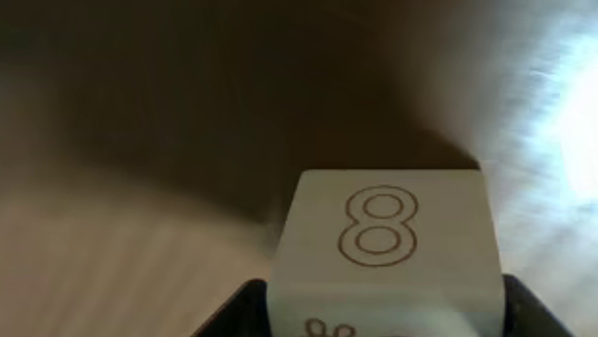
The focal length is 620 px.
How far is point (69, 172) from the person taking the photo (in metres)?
0.116

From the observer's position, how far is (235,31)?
0.095 m

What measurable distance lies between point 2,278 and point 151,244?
35 millimetres

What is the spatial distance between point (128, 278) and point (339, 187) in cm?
5.2

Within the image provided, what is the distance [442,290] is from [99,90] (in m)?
0.064

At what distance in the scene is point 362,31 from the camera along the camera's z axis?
0.300ft

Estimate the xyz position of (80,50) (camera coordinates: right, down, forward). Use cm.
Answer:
(-3.5, -1.9, 10.2)

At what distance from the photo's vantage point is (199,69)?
0.100m

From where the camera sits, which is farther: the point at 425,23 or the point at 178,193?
the point at 178,193

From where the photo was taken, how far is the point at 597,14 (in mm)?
83

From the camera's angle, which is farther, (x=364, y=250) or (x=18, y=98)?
(x=18, y=98)

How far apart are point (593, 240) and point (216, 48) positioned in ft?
0.235

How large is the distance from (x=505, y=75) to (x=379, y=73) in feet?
0.063

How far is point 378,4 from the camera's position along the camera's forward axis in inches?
3.49

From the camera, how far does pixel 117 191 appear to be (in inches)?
4.59

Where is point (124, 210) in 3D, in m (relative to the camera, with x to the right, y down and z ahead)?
(-0.031, 0.007, 0.119)

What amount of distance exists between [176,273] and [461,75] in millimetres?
67

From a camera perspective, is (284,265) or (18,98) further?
(18,98)

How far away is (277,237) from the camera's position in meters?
0.115

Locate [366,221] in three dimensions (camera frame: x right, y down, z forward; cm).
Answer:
(1.0, 0.8, 9.1)

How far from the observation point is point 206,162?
0.110 m
